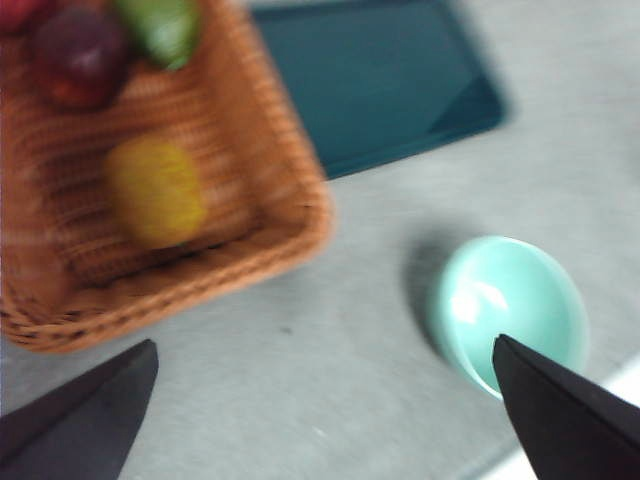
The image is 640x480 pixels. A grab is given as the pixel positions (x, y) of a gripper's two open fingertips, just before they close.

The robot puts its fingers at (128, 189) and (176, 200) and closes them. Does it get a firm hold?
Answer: No

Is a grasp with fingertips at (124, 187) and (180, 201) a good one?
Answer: No

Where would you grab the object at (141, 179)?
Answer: [[95, 214], [210, 186]]

